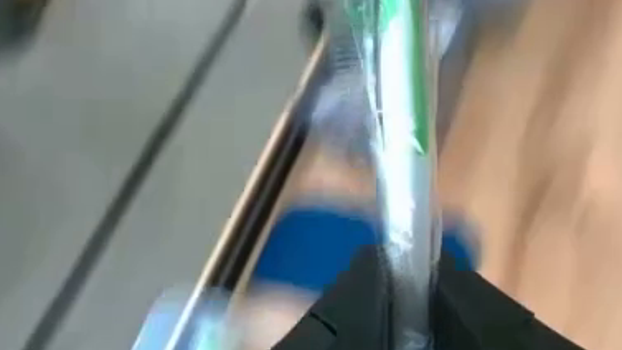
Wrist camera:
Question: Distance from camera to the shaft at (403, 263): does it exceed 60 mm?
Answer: Yes.

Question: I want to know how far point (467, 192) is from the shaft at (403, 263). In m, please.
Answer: 0.400 m.

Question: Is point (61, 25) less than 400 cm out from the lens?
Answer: Yes.

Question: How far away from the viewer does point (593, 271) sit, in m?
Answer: 0.394 m.

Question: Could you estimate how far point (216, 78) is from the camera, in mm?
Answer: 2000 mm.

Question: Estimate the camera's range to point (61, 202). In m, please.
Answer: 1.947 m.

